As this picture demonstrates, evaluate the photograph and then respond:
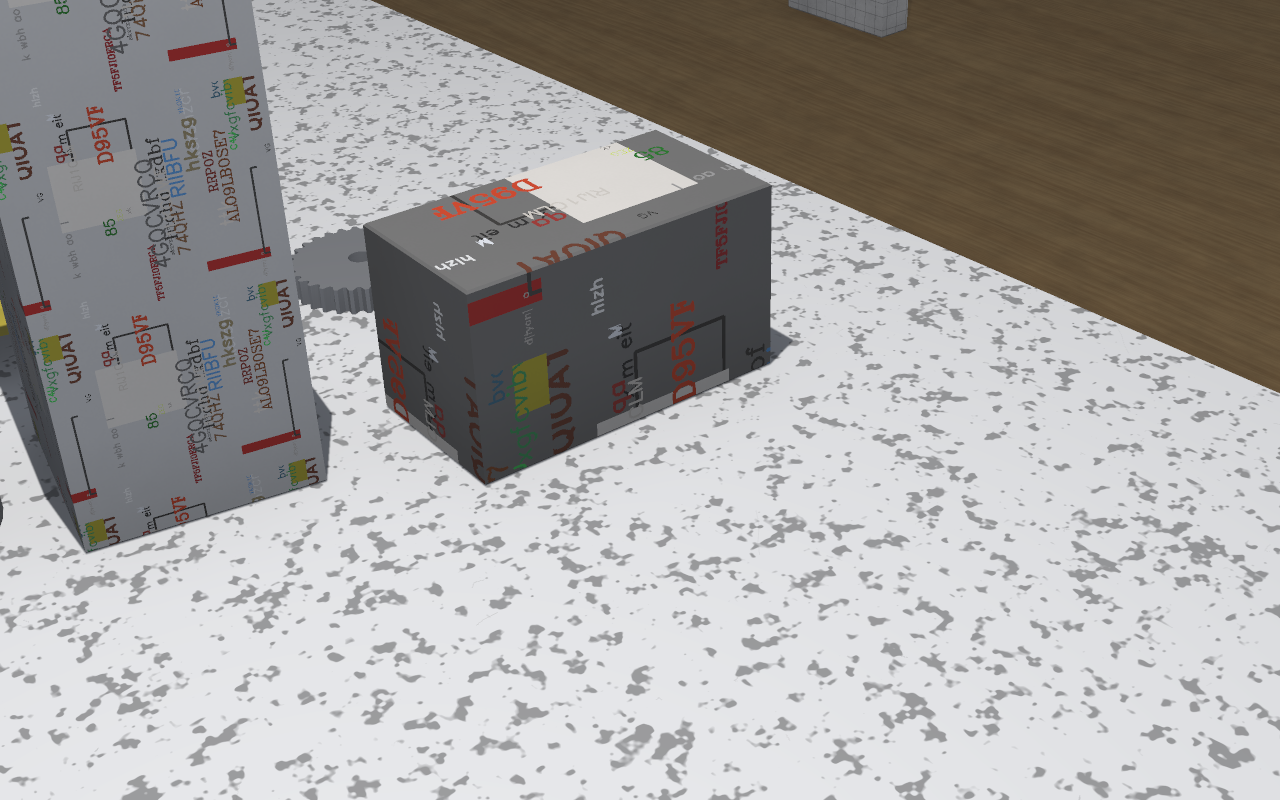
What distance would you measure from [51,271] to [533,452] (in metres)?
0.154

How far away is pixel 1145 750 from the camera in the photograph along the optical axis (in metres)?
0.412

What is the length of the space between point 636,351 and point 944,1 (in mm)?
2905

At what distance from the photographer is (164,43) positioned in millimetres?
439

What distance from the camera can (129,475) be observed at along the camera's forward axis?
491mm

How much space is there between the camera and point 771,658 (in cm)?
44.6

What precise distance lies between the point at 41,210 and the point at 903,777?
0.266 meters

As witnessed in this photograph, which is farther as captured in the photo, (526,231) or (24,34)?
(526,231)

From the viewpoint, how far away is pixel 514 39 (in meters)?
3.168

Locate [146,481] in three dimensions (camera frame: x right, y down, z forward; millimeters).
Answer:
(-146, 24, 494)

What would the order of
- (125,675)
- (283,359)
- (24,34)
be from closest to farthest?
(24,34) → (125,675) → (283,359)

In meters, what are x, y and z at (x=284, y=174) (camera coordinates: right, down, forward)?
(-0.155, -0.098, 0.731)

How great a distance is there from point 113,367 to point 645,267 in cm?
16.2

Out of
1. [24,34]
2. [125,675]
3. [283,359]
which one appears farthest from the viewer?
[283,359]

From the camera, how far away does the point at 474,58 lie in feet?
2.785

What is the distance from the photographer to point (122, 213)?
1.489 feet

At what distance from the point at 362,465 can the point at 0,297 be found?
0.124 metres

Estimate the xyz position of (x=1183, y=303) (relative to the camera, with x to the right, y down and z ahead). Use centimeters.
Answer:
(71.4, -12.7, 220.0)

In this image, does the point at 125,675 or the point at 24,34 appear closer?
the point at 24,34

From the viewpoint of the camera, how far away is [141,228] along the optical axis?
458 mm

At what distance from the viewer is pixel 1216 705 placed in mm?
425

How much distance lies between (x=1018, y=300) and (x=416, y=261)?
23.2 cm
